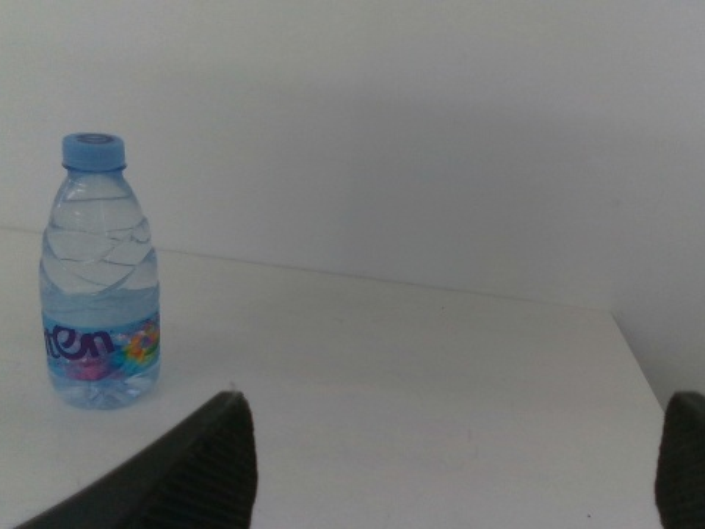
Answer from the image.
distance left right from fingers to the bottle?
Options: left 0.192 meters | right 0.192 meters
left 0.192 meters

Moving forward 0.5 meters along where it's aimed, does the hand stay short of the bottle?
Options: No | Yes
No

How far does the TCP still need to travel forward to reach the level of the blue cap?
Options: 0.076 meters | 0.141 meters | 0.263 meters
0.263 meters

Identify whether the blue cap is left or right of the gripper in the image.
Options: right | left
left

